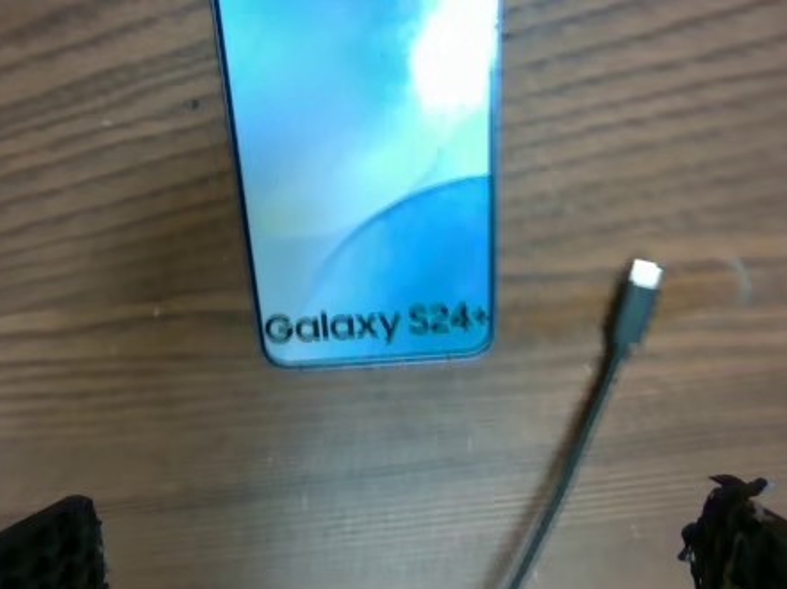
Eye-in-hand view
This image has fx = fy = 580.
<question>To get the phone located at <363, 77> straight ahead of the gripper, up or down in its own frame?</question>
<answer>up</answer>
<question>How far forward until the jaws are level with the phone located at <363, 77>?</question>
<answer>100 millimeters</answer>
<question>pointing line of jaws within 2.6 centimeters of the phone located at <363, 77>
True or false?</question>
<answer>false</answer>
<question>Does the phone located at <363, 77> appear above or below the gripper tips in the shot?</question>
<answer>above</answer>
